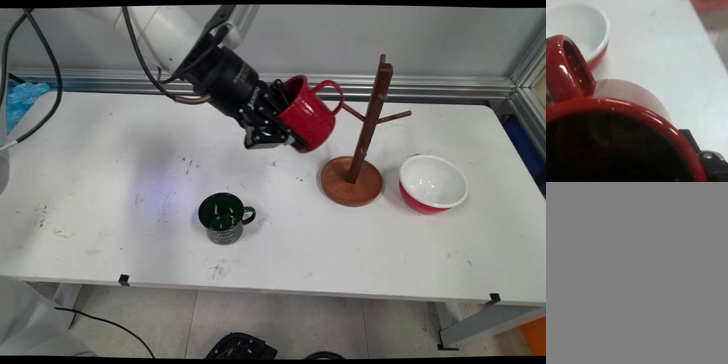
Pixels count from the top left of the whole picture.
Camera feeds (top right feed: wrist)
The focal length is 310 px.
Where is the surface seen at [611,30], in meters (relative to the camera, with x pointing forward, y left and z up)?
(0.597, 0.049, 0.114)

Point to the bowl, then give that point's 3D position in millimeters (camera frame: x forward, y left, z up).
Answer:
(569,29), at (570, 123, 111)

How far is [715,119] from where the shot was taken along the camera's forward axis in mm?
477

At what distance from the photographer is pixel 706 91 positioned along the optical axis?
19.86 inches

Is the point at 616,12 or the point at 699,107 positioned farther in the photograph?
the point at 616,12

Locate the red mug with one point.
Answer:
[597, 152]

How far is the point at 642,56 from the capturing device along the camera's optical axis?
555 mm

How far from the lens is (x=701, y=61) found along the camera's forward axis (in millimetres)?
537

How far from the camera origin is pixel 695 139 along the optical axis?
0.463 m

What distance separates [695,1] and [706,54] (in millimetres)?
818

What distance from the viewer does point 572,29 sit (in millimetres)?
570

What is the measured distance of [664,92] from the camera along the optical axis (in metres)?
0.511

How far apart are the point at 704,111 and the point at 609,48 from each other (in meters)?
0.207

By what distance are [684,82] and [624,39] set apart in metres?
0.146

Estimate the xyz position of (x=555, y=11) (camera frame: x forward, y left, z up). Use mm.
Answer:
(559, 145, 142)

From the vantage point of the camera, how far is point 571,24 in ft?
1.862

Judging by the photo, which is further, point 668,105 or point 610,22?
point 610,22

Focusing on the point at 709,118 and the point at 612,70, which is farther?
the point at 612,70

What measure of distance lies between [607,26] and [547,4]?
21.2cm
